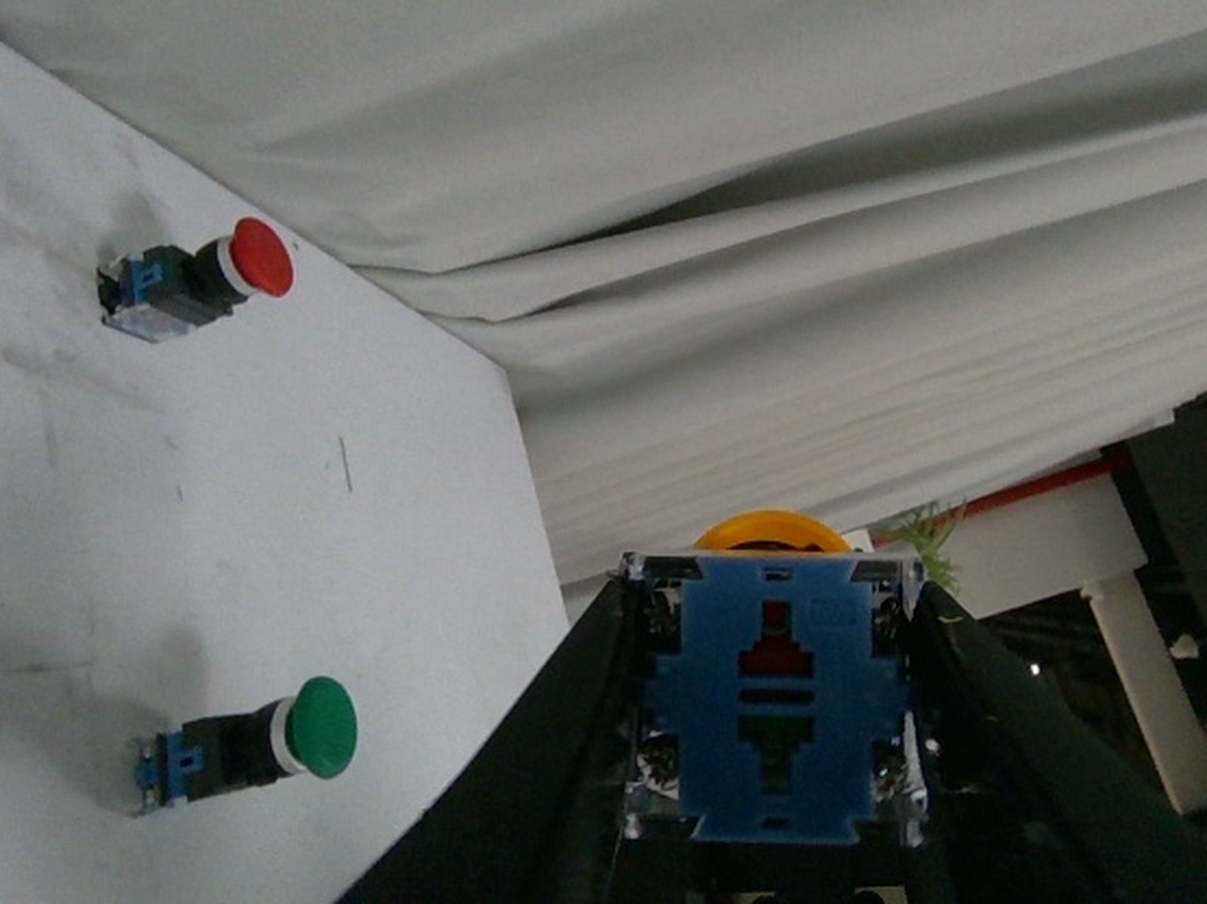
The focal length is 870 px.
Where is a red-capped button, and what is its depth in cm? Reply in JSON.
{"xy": [262, 257], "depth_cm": 40.6}
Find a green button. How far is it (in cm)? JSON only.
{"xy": [320, 731], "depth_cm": 33.1}
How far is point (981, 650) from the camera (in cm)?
8.4
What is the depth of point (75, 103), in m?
0.42
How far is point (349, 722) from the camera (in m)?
0.35
